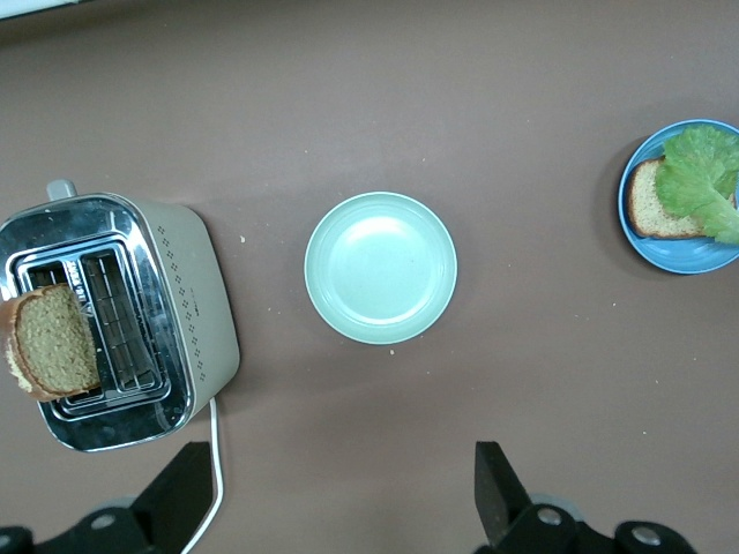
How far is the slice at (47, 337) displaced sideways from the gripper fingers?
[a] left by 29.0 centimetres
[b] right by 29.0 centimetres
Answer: a
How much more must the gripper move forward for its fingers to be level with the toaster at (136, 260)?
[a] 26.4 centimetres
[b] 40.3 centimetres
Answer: a
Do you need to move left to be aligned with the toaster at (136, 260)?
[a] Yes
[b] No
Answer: a
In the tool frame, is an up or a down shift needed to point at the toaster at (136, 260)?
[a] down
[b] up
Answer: b
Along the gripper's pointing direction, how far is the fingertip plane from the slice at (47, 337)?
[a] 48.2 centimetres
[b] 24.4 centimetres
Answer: b
